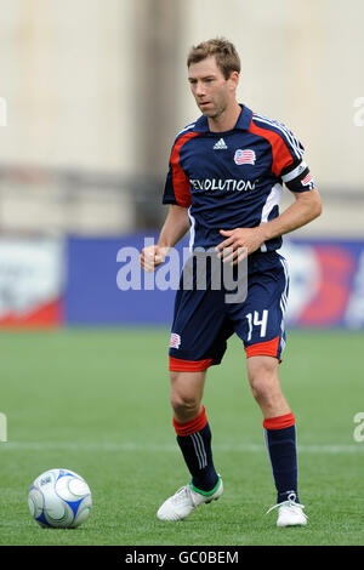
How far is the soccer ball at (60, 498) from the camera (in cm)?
1042.2
